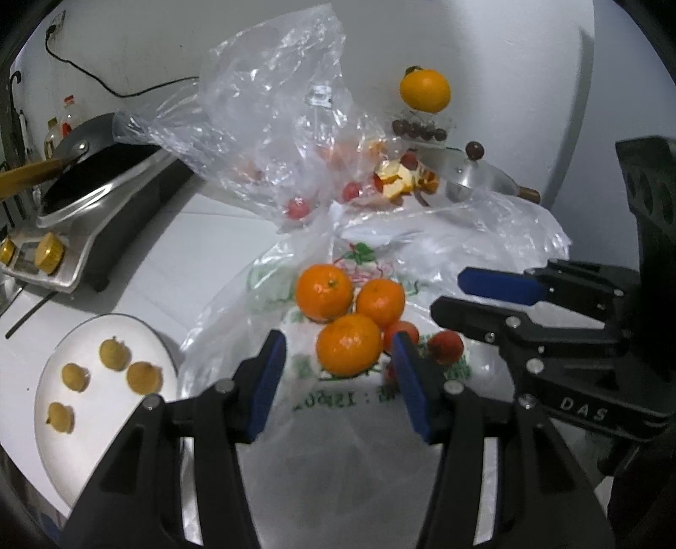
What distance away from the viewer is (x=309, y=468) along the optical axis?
0.415ft

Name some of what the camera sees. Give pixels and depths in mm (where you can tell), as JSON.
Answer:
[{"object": "flattened plastic bag", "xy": [359, 401], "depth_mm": 163}, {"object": "white plate", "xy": [91, 427]}, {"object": "crumpled clear bag", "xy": [271, 110]}, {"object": "wok", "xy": [85, 190]}]

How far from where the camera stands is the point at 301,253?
0.722 feet

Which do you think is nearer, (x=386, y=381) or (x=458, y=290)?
(x=386, y=381)

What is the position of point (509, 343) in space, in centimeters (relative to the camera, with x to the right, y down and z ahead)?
(7.2, 2.9, 8.8)

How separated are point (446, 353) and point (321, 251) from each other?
0.133 meters

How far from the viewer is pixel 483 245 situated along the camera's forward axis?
0.629 feet

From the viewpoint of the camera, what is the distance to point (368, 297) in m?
0.190

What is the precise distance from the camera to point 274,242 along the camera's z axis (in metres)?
0.281

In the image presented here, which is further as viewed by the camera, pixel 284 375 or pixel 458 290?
pixel 458 290

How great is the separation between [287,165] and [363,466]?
0.288 metres

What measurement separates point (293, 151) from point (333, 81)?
10.7 cm

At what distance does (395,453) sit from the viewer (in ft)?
0.445

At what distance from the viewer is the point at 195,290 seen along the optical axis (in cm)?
22.5

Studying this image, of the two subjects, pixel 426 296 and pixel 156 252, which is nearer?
pixel 426 296

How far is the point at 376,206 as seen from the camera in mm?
229

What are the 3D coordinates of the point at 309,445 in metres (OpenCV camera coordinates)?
(-0.017, 0.110, 0.138)

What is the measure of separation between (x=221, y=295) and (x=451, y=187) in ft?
0.951
